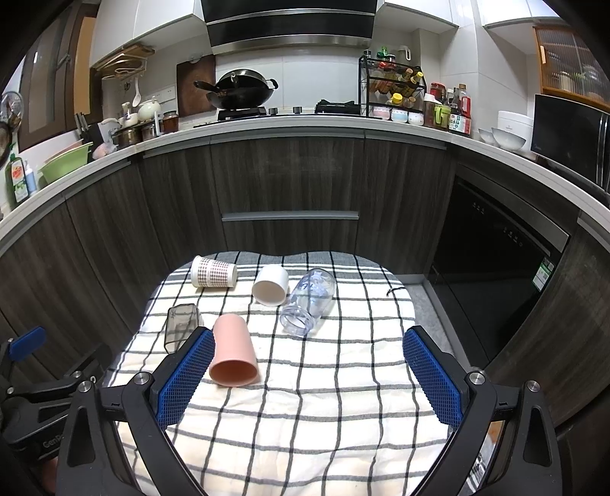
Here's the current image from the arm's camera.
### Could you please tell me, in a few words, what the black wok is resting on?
On the stove

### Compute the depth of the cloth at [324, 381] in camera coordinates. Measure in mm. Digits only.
331

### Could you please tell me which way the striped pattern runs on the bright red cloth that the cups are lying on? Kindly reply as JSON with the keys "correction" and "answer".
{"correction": "The cloth is not bright red; it is white with dark lines.", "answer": "The lines run in both directions, crossing to form a checked pattern."}

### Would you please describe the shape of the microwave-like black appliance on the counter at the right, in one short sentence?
It is a rectangular box shape.

